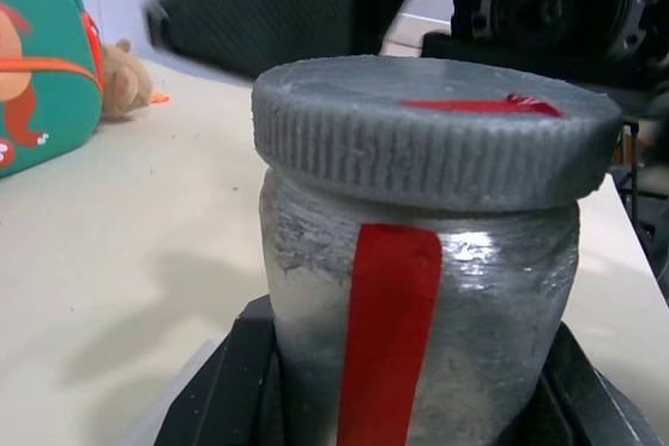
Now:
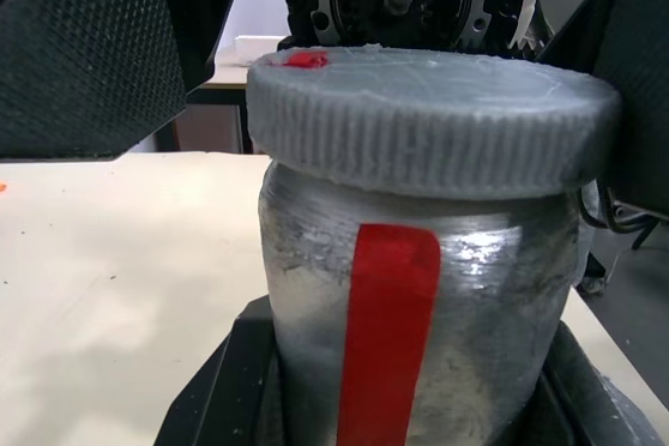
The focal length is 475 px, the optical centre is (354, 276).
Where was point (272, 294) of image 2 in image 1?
on the gripper
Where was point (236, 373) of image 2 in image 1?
on the gripper
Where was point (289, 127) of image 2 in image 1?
on the gripper
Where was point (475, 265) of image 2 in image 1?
moved
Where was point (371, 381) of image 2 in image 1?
on the gripper
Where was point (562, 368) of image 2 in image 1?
on the gripper
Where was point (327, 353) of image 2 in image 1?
on the gripper
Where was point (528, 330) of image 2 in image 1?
on the gripper
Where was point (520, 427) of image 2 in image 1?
on the gripper
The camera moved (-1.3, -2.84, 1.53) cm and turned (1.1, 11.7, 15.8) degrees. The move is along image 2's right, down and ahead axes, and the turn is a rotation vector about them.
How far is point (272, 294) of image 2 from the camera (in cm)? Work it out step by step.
In image 1: it moves with the camera, so can't triangulate
Estimated depth: about 6.8 cm
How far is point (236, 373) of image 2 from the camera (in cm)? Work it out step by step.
In image 1: it moves with the camera, so can't triangulate
Estimated depth: about 6.6 cm
